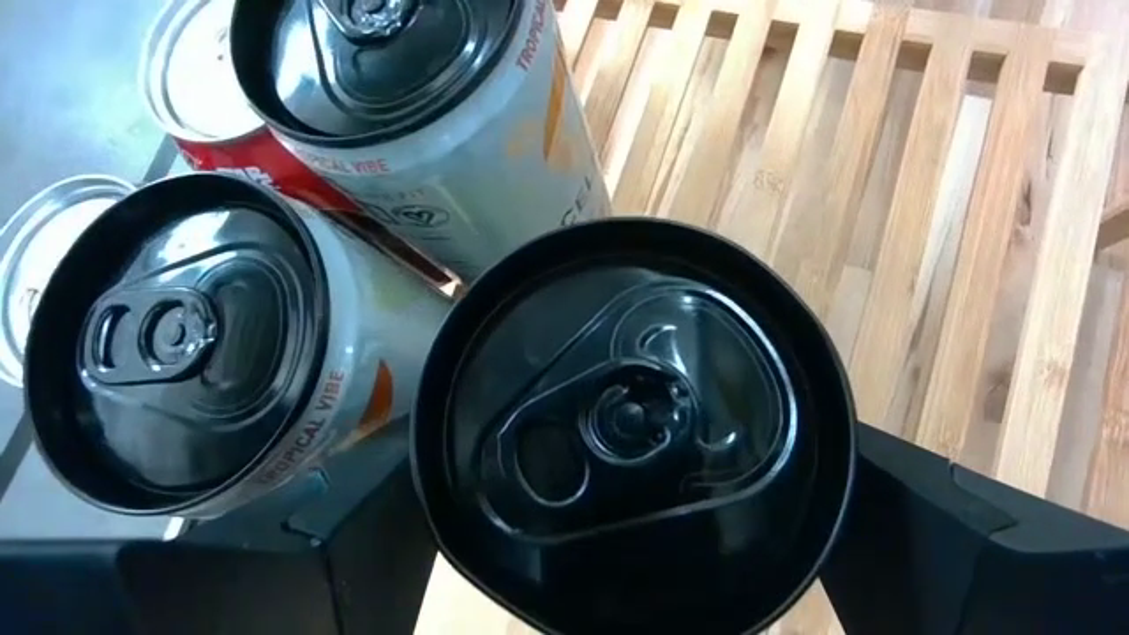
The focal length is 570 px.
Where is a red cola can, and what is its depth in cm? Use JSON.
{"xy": [201, 112], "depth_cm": 13.7}
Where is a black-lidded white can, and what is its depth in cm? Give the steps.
Location: (233, 328)
Endpoints: (163, 513), (283, 200)
Apparent size = sqrt((283 - 163)**2 + (513 - 200)**2) = 335 px
True size ~ 4.9 cm
Distance = focal length * true size / apparent size = 570 * 4.9 / 335 = 8.3 cm
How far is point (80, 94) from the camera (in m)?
1.745
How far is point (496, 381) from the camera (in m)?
0.083
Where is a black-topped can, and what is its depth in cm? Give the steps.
Location: (632, 420)
Endpoints: (413, 425), (852, 425)
Apparent size = 852 - 413 = 439 px
True size ~ 5.9 cm
Distance = focal length * true size / apparent size = 570 * 5.9 / 439 = 7.7 cm
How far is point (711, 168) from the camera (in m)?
0.241
